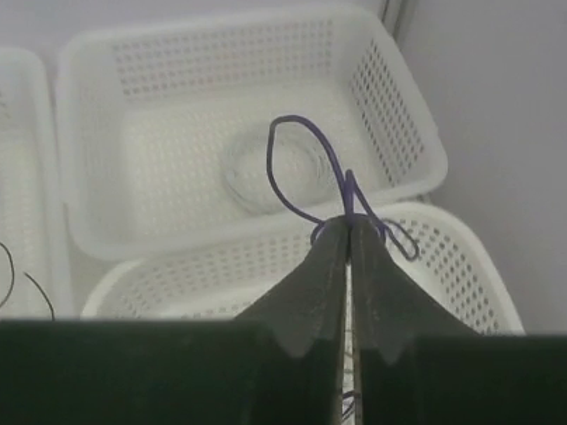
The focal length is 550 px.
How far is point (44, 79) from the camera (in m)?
0.53
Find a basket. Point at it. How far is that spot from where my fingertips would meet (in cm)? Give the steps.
Where the fingertips would meet: at (345, 238), depth: about 14.9 cm
Basket: at (155, 100), depth: about 64.5 cm
Forward = object depth - fingertip depth = 64.5 - 14.9 = 49.6 cm
Right of the fingertips: about -23.0 cm
Down from the fingertips: about -10.5 cm
Straight-line distance = sqrt(forward^2 + right^2 + down^2) = sqrt(49.6^2 + (-23.0)^2 + (-10.5)^2) = 55.7 cm
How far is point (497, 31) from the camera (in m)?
0.49
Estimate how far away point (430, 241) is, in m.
0.55
